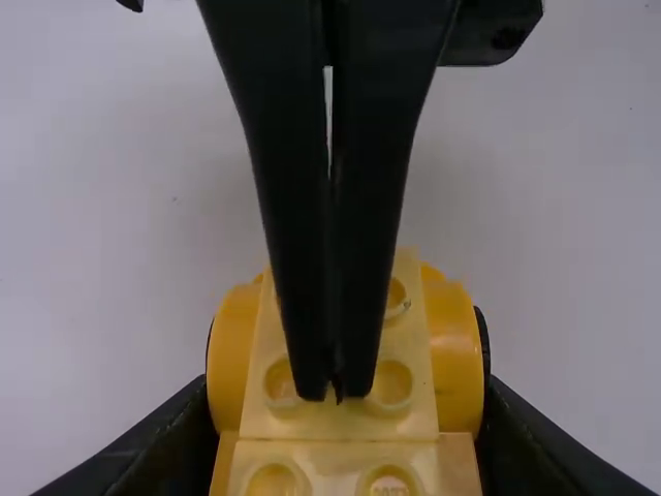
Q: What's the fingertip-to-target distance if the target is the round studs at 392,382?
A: 2.9 centimeters.
